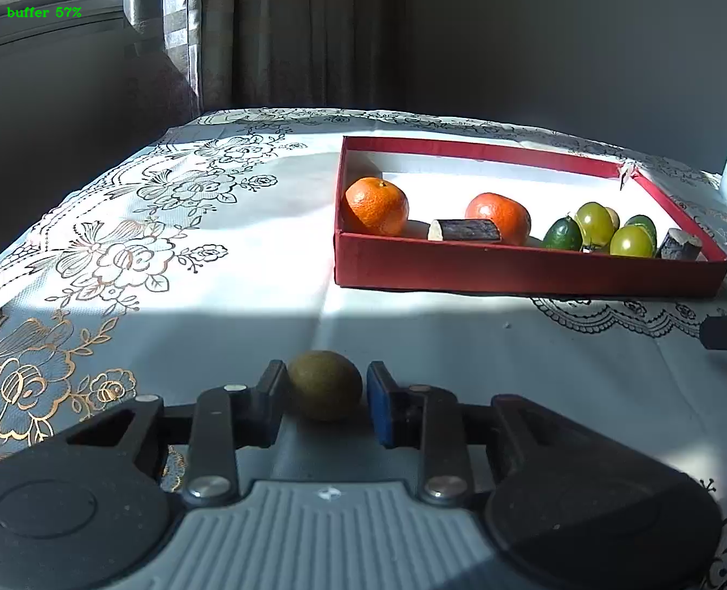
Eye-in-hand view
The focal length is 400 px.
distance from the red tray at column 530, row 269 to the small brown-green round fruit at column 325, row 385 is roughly 13.6 cm
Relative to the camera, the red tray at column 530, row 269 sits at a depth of 21.4 cm.
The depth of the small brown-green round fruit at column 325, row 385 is 14.3 cm.
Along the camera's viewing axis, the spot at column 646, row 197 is 33.6 cm out.
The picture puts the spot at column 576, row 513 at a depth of 5.1 cm.
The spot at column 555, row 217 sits 31.2 cm from the camera.
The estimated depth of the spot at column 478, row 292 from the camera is 22.6 cm.
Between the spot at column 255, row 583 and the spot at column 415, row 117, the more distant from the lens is the spot at column 415, row 117.
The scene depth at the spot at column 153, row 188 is 32.4 cm.
